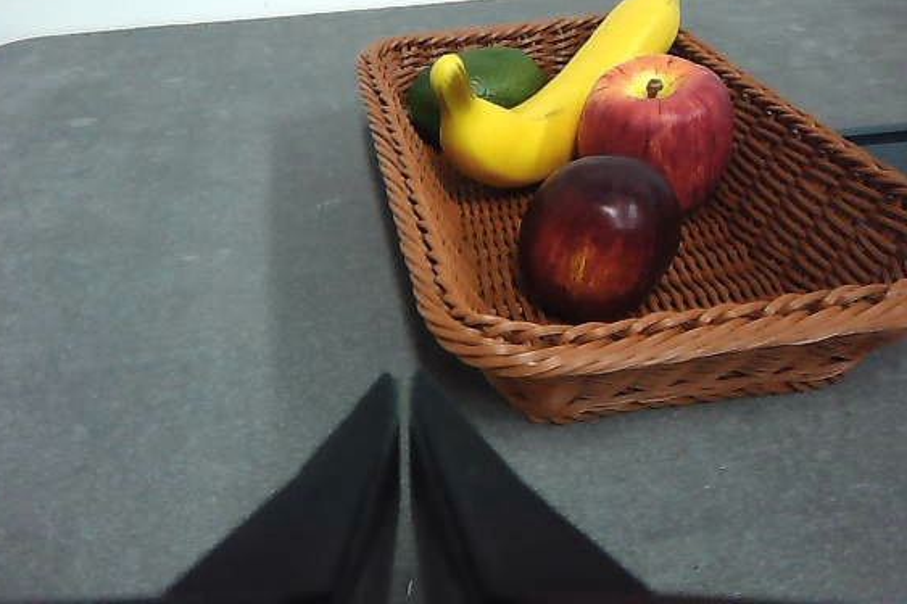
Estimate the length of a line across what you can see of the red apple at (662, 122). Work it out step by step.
Physical span: about 6.7 cm
Opposite edges: (593, 88), (729, 155)
Apparent span = sqrt((729 - 593)^2 + (155 - 88)^2) = 152 px
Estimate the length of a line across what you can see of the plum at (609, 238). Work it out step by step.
Physical span: about 6.0 cm
Opposite edges: (519, 238), (679, 238)
Apparent span = 679 - 519 = 160 px
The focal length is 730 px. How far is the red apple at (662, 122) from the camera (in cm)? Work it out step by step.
Distance from the camera = focal length * physical span / apparent span = 730 * 6.7 / 152 = 32.2 cm
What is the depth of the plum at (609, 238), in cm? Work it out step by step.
Distance from the camera = focal length * physical span / apparent span = 730 * 6.0 / 160 = 27.4 cm
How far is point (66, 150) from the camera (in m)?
0.471
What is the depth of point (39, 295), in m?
0.344
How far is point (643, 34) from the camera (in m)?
0.394
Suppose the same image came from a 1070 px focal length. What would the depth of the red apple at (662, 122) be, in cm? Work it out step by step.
Distance from the camera = focal length * physical span / apparent span = 1070 * 6.7 / 152 = 47.2 cm
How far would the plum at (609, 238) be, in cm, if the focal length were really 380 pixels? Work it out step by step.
Distance from the camera = focal length * physical span / apparent span = 380 * 6.0 / 160 = 14.2 cm
